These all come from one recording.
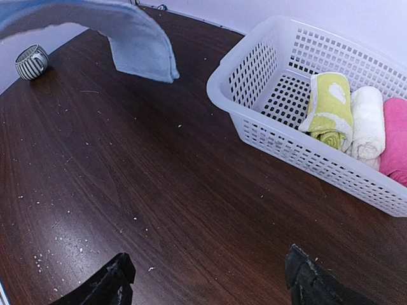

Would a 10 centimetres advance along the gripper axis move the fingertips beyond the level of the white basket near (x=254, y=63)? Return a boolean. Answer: false
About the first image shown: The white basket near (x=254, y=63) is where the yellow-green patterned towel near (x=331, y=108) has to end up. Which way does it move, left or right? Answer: left
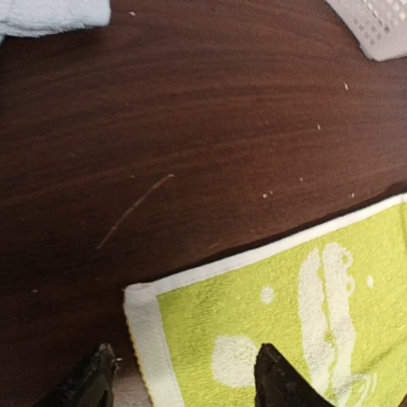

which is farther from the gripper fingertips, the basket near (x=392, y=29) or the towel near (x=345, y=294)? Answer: the basket
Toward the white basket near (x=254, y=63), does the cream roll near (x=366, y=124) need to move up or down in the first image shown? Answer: up
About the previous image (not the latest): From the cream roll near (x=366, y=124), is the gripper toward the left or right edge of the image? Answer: left
